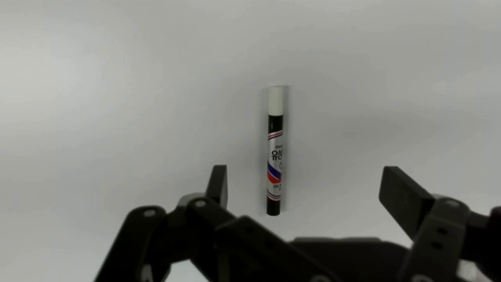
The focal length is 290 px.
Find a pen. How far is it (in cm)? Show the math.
Pixel: (275, 156)
Edges: (274, 215), (276, 86)
Span in pixels = √((276 - 274)² + (215 - 86)²) = 129 px
Real span ≈ 14.2 cm
Distance = focal length · real span / span in pixels = 290 · 14.2 / 129 = 31.9 cm
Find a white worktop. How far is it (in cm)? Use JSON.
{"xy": [117, 117], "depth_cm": 30.8}
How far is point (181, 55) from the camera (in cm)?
28.6
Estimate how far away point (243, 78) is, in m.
0.291
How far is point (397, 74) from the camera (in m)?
0.284
